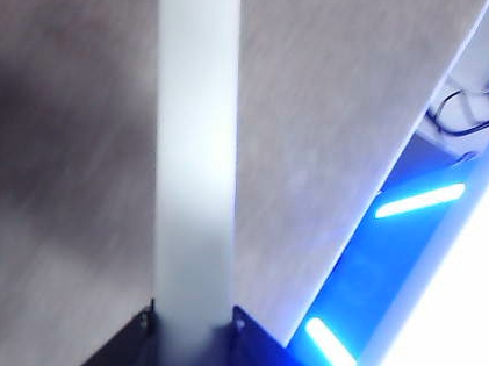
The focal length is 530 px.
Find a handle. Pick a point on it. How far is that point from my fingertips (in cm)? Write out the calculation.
Where the fingertips would meet: pixel (192, 324), depth: about 13.3 cm
Handle: pixel (195, 171), depth: about 10.8 cm
Ahead = object depth - fingertip depth = 10.8 - 13.3 = -2.5 cm
Right of the fingertips: about 0.1 cm
Down from the fingertips: about -3.6 cm
Distance = sqrt(ahead^2 + right^2 + down^2) = sqrt((-2.5)^2 + 0.1^2 + (-3.6)^2) = 4.4 cm
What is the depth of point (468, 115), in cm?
101.5
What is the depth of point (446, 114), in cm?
101.5
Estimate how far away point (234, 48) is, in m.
0.11
